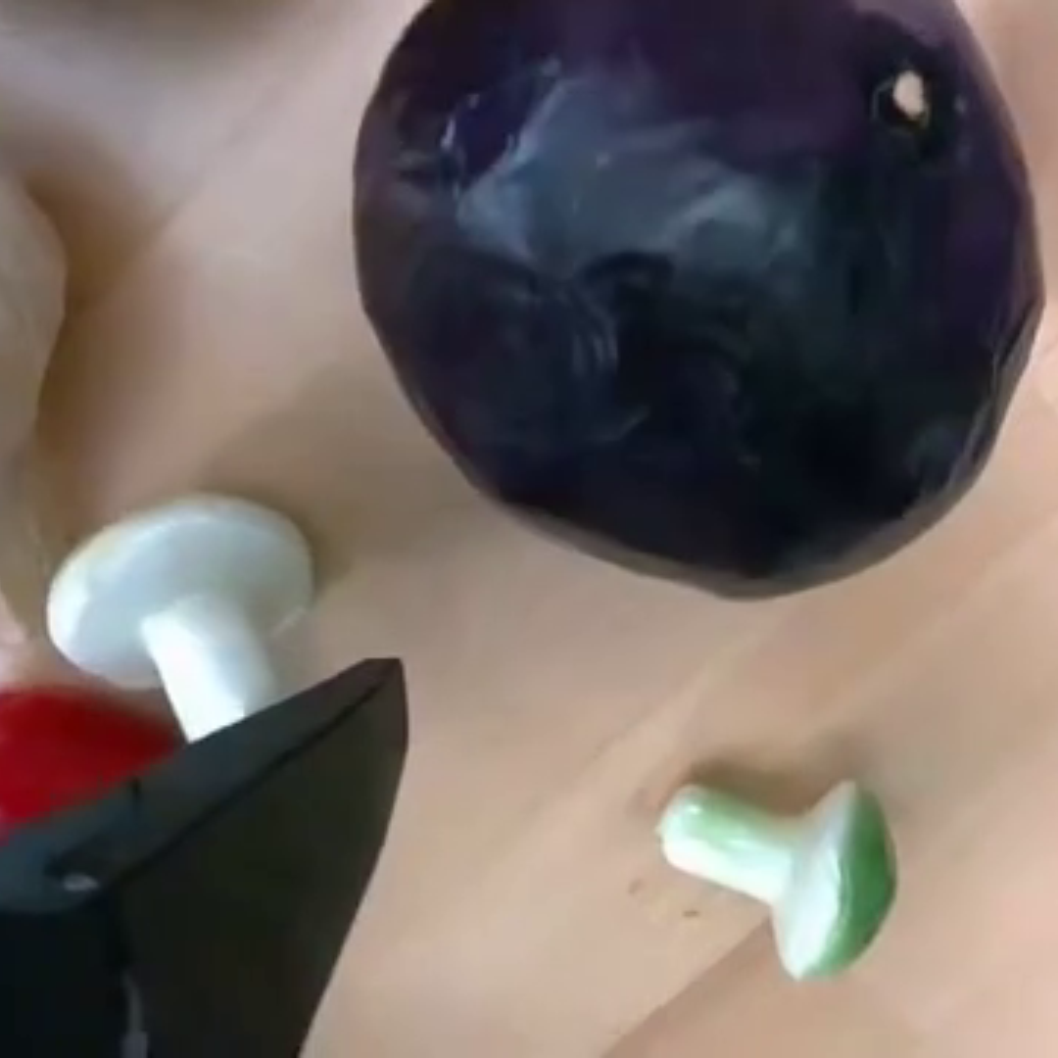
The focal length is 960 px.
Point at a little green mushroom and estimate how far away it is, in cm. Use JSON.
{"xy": [797, 865], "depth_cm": 15.2}
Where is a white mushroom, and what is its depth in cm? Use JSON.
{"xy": [186, 598], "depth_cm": 12.2}
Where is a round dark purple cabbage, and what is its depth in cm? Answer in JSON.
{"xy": [695, 271], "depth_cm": 7.5}
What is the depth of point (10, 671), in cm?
13.4
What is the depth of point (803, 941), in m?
0.15
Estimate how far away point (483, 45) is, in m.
0.07
